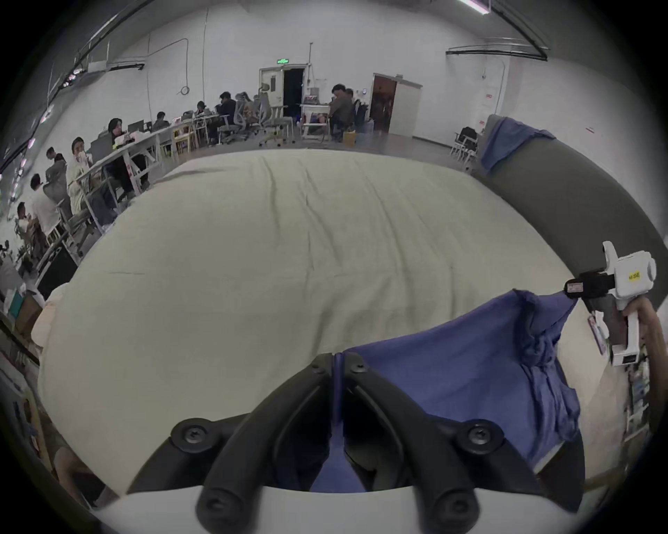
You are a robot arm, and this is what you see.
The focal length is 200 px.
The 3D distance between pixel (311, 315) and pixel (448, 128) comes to 845.0 centimeters.
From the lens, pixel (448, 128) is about 534.6 centimeters away.
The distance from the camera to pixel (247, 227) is 45.2 centimeters.
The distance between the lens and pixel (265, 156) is 88.8 centimeters.
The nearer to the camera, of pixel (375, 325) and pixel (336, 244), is pixel (375, 325).
